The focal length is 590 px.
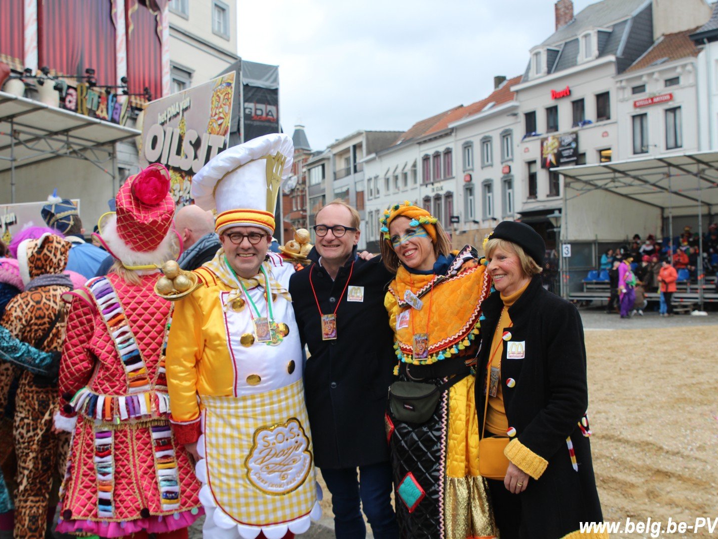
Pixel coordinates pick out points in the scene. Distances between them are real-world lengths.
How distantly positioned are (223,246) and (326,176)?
50.7 metres

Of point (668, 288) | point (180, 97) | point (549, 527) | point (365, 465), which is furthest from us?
point (668, 288)

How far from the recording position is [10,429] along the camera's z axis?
3350mm

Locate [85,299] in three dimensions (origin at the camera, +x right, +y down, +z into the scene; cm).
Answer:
(-125, 14, 267)

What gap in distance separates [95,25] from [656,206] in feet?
62.1

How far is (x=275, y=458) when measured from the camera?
2539 mm

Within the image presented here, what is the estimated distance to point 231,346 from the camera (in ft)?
8.21

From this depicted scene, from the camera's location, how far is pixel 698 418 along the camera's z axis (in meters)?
5.40

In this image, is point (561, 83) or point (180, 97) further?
point (561, 83)

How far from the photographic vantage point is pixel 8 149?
1138 centimetres

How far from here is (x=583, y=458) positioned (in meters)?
2.35

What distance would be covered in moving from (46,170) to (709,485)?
12.8 metres

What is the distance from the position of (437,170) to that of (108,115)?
26.3 m

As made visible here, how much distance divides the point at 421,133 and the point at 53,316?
3890 centimetres

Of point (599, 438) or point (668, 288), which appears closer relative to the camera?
point (599, 438)

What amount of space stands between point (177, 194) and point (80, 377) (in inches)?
176

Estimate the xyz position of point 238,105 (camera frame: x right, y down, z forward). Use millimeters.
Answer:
(-1936, -2629, 9363)

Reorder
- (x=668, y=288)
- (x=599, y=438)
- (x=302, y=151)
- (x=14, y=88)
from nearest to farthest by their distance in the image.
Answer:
(x=599, y=438) → (x=14, y=88) → (x=668, y=288) → (x=302, y=151)

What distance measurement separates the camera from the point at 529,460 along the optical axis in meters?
2.26

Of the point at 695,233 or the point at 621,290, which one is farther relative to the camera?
the point at 695,233

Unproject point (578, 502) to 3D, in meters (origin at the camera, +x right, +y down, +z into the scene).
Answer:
(0.87, 0.92, 2.33)

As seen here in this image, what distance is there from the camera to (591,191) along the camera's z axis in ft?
62.7

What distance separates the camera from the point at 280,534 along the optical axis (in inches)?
98.4
